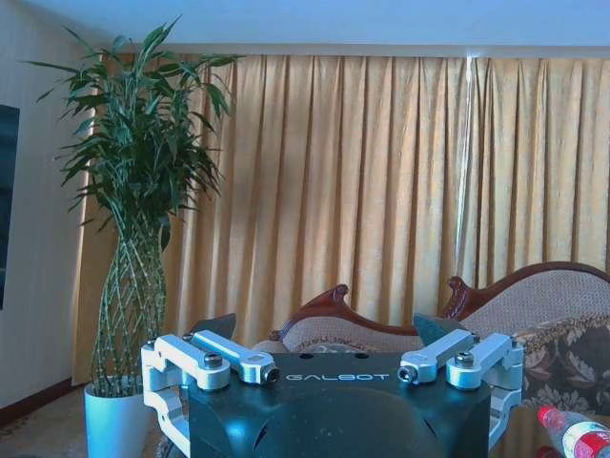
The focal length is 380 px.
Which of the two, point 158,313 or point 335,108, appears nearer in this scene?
point 158,313

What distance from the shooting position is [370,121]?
2.455 meters

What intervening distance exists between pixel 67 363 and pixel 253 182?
175.0 centimetres

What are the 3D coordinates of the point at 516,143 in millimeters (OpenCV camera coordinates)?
(1342, -579, 2389)

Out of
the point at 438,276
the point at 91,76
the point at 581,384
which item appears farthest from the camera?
the point at 438,276

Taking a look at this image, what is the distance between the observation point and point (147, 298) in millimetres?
1815

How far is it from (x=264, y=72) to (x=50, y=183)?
152.7 centimetres

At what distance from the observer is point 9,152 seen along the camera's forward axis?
1.738 meters

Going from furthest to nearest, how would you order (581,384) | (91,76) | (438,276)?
(438,276) > (91,76) > (581,384)

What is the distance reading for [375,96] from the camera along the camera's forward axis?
8.066 ft

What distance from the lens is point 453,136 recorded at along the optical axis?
7.823ft

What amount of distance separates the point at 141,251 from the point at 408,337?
136.1 centimetres

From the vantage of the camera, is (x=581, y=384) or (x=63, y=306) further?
(x=63, y=306)

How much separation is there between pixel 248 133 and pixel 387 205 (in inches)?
41.20

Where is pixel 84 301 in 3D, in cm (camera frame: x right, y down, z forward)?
(-151.9, 45.8, 254.8)

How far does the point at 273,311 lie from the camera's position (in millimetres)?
2492

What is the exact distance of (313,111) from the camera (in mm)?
2498

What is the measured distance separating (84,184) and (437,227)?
233.9 centimetres

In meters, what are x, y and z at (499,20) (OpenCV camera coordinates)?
(0.988, -1.091, 1.902)

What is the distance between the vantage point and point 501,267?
7.742 feet

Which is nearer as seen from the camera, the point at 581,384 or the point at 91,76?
the point at 581,384

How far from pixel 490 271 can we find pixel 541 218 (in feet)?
1.496

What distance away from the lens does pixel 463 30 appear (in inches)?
79.33
